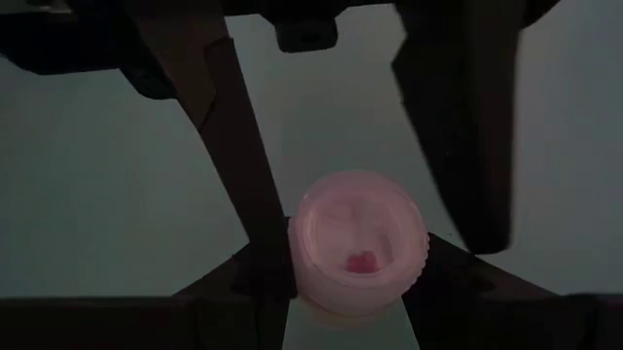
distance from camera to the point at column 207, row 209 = 6.9 inches.
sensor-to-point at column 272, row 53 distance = 9.8 inches.
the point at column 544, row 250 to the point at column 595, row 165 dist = 2.5 inches.
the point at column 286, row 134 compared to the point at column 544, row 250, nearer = The point at column 544, row 250.
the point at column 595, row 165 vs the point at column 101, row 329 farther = The point at column 595, row 165.
